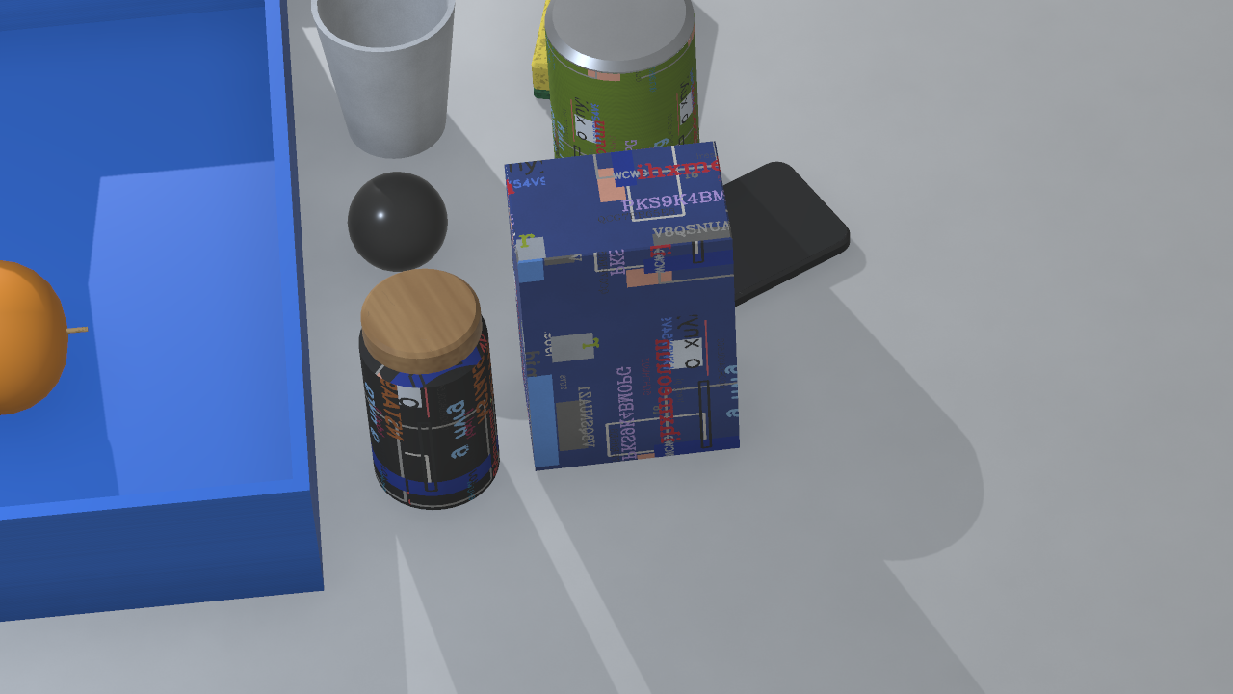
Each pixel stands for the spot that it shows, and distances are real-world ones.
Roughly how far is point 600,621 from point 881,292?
0.245 metres

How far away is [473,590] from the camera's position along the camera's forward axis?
7.414ft

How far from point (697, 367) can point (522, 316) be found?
0.312 feet

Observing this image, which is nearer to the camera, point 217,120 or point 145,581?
point 145,581

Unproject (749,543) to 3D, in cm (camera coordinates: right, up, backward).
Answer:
(6.3, -9.3, -227.2)

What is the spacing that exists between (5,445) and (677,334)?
1.120 feet

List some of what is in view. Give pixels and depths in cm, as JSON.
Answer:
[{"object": "can", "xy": [621, 75], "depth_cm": 233.4}, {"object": "jar", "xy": [429, 389], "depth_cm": 221.9}]

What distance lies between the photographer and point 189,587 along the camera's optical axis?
2253mm

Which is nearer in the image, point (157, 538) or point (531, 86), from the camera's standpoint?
point (157, 538)

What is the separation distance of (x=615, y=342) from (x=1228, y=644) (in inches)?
12.53

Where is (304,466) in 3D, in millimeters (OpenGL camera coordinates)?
(-145, -55, -2217)

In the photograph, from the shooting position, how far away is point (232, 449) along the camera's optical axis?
91.31 inches

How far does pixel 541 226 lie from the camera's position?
2.206m

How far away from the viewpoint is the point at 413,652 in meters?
2.237

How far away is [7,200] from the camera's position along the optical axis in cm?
243.5

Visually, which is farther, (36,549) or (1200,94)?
(1200,94)

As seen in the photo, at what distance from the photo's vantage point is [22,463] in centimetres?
231.9

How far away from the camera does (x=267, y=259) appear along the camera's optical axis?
7.875 ft
